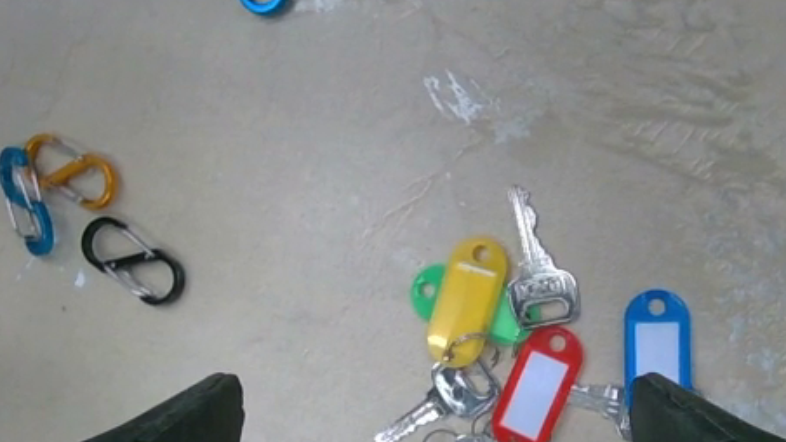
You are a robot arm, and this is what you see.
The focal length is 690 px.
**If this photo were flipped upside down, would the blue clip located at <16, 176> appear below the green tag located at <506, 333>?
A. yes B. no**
A

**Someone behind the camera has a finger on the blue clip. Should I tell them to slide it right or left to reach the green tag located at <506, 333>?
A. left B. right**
B

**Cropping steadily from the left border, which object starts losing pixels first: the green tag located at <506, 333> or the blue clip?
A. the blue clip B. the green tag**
A

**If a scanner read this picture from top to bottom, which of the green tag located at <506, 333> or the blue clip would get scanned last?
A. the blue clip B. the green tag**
B

